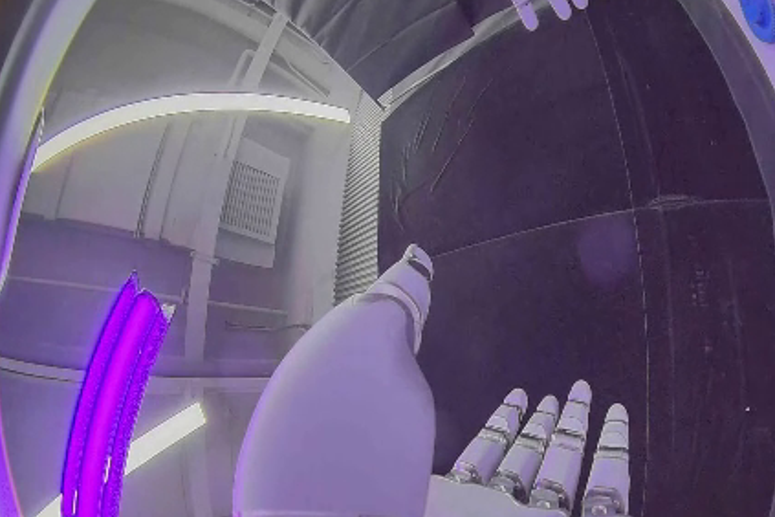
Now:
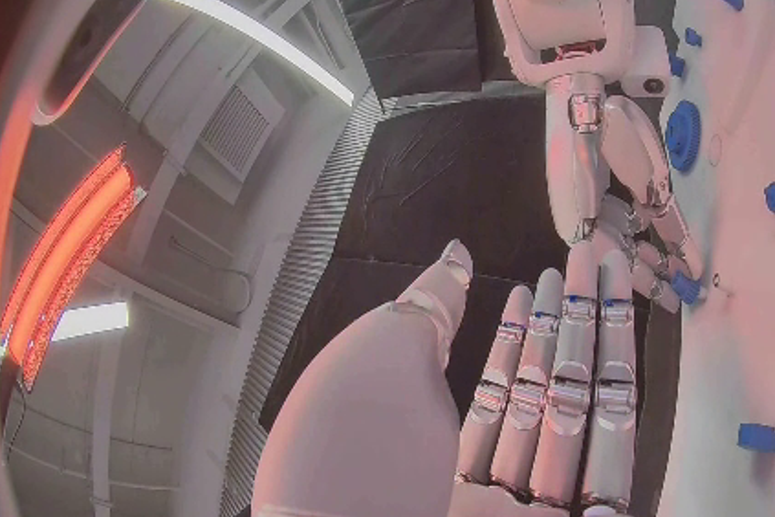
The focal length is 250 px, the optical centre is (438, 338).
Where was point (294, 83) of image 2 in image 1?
[289, 130]
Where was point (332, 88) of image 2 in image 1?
[326, 115]
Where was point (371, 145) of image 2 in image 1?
[382, 148]
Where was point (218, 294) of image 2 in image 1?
[283, 354]
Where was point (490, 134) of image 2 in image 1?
[500, 76]
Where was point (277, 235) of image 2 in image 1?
[321, 276]
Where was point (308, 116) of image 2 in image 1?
[314, 152]
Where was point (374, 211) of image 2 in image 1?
[408, 210]
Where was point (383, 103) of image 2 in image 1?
[380, 101]
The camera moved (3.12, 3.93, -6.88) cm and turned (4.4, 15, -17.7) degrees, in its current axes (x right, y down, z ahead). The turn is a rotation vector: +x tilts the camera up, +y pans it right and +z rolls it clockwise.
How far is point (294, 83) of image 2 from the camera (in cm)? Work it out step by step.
Match in image 1: (289, 130)
Lens distortion: too large to triangulate
Depth ≈ 161.2 cm
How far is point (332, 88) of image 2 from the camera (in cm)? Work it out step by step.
Match in image 1: (326, 115)
Lens distortion: too large to triangulate
Depth ≈ 135.0 cm
